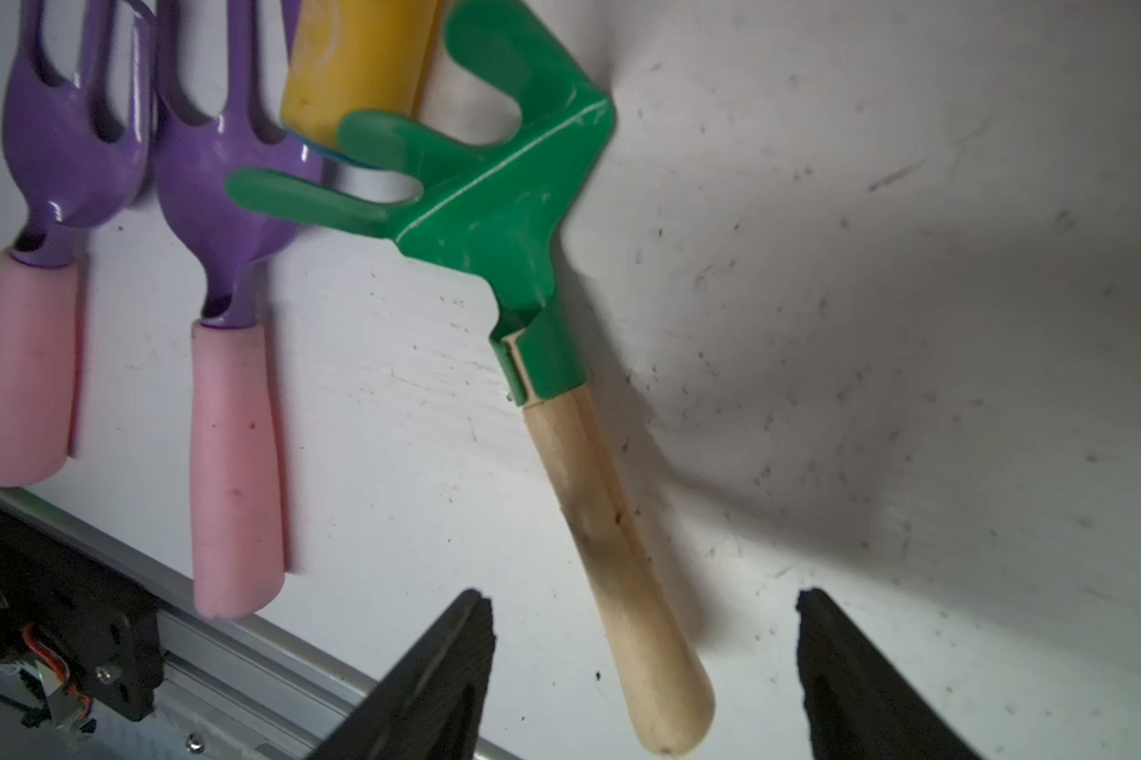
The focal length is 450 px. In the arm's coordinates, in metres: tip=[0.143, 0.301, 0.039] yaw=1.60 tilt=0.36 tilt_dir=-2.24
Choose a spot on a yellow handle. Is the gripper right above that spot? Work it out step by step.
Yellow handle: at (669, 697)
Going straight down, the gripper lands at: (657, 557)
Offset right in the image ≈ 0.005 m
Offset up in the image ≈ -0.031 m
Image right, in the arm's axes = (cos(yaw), sin(yaw)) = (cos(1.60), sin(1.60)) = (-0.029, 1.000)
Image up, in the arm's axes = (-sin(yaw), cos(yaw)) = (-1.000, -0.029)
Move = offset right × image right + offset up × image up = 0.005 × (-0.029, 1.000) + (-0.031) × (-1.000, -0.029) = (0.031, 0.006) m
Goal = tip + move = (0.143, 0.301) + (0.031, 0.006) = (0.174, 0.307) m
Distance to move = √(0.031² + 0.006²) = 0.032 m
Lined up (within 0.02 m)? 0.032 ≥ 0.02, so no
